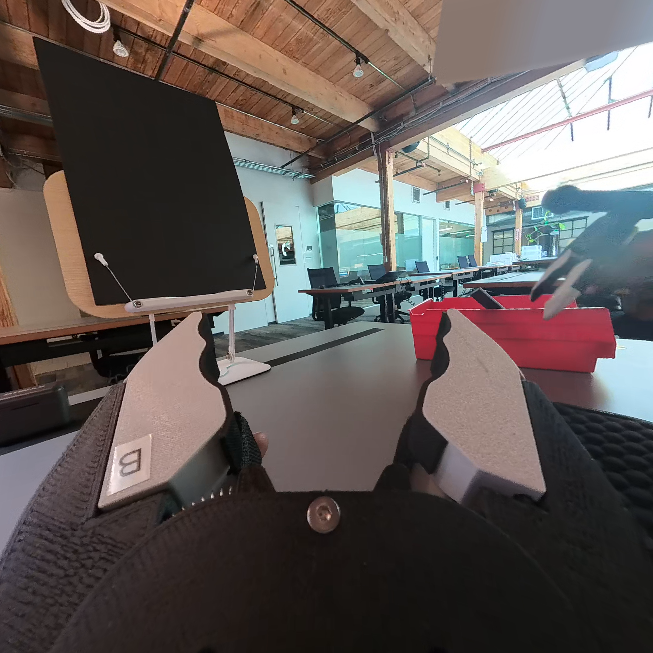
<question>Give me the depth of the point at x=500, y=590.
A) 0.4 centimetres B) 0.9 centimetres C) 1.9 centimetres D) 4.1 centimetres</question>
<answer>D</answer>
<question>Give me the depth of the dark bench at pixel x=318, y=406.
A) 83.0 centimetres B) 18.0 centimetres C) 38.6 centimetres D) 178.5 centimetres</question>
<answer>C</answer>
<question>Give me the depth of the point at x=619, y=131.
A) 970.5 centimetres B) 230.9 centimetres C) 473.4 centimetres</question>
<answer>C</answer>
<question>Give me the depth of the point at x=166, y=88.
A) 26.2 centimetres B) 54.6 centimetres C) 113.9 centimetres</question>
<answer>B</answer>
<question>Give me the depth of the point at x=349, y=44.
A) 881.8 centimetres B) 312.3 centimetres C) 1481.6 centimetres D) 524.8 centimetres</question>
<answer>B</answer>
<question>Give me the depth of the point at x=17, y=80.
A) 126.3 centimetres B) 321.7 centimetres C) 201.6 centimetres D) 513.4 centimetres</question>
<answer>B</answer>
